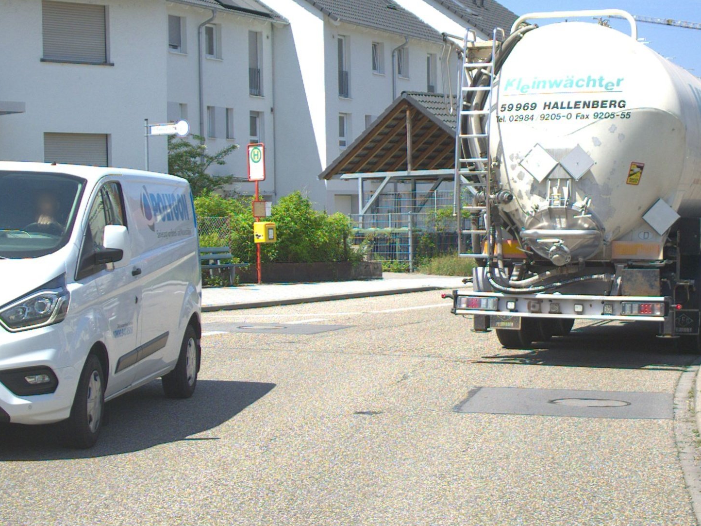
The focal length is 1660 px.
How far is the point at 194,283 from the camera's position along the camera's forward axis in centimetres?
1405

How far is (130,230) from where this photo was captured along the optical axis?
1164 centimetres

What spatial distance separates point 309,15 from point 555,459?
47738 mm

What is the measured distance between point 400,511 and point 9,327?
308 centimetres

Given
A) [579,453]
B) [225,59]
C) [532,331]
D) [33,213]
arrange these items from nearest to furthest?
[579,453], [33,213], [532,331], [225,59]

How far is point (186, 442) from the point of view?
11.7m

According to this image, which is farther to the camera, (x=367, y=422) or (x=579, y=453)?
(x=367, y=422)

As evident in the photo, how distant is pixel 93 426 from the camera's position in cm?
1129

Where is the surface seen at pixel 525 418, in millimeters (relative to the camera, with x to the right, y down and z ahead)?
(1409, 1242, 13390)

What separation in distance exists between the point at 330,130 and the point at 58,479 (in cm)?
4817

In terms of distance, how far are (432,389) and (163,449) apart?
469cm

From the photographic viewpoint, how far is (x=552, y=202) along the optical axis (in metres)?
17.6

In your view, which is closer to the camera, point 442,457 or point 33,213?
point 442,457

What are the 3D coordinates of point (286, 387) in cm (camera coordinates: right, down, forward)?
(-59, 116, 1553)

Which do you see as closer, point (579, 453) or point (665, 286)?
point (579, 453)

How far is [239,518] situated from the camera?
877 cm

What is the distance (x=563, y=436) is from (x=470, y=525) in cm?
397

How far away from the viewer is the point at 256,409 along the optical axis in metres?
13.7

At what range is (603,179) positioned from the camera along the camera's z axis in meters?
17.5

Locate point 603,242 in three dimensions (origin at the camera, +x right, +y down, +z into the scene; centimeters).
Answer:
(269, -22, 1774)

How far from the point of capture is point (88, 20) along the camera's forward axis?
35.6 meters

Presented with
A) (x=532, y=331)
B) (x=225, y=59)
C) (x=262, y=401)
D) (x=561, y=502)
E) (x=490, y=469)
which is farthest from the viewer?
(x=225, y=59)

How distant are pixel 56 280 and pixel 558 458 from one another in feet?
11.6
